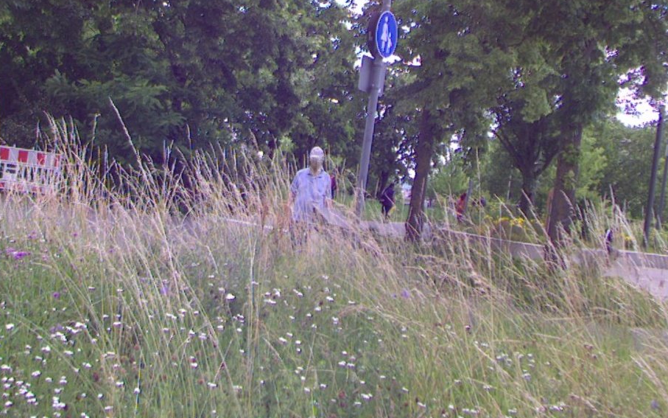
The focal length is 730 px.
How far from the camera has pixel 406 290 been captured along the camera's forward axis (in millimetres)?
5959

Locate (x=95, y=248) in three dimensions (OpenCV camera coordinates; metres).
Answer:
(-1.83, 0.29, 5.45)

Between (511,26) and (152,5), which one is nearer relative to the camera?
(511,26)

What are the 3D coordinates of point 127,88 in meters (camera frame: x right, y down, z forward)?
(-4.62, -2.60, 15.80)

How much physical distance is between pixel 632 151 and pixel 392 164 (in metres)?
35.2

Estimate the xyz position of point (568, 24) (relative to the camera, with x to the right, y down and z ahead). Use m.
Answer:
(3.62, -2.76, 11.53)

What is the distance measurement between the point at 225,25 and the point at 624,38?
436 inches

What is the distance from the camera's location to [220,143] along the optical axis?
21678mm

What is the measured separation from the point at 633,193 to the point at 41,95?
7619 cm

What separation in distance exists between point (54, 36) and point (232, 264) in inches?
519

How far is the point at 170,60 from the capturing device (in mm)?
17983

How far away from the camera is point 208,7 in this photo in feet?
57.6

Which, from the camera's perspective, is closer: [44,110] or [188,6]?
[44,110]

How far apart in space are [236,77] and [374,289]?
14438 mm

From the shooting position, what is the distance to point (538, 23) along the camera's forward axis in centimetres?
1223

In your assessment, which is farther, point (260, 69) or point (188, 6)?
point (188, 6)

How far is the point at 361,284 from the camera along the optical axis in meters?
5.47

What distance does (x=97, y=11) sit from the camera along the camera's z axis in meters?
18.4

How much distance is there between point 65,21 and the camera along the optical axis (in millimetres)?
16609

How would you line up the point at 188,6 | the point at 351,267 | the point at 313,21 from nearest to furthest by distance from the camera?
the point at 351,267, the point at 188,6, the point at 313,21

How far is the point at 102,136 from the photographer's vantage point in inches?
621

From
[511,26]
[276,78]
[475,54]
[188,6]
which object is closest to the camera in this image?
[475,54]

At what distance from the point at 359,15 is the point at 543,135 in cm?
1488
